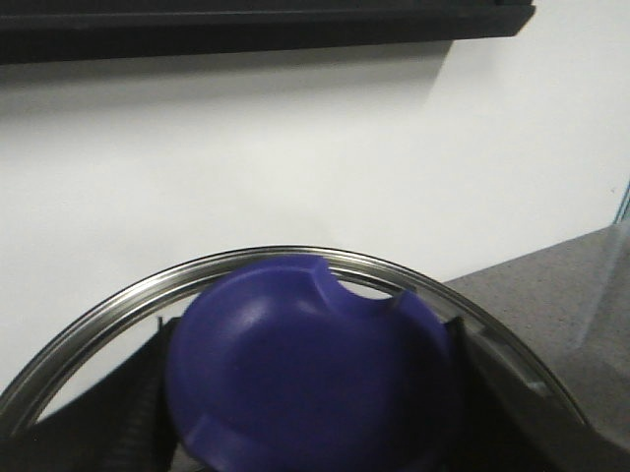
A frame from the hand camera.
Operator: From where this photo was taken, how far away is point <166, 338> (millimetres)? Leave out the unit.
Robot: 98
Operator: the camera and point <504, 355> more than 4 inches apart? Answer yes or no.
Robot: Yes
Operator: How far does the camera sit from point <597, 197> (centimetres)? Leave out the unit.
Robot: 70.0
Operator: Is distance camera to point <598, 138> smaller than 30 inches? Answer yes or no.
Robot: Yes
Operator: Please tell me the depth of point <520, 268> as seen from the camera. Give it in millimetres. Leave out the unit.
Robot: 630
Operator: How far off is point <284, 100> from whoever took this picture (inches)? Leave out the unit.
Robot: 15.3
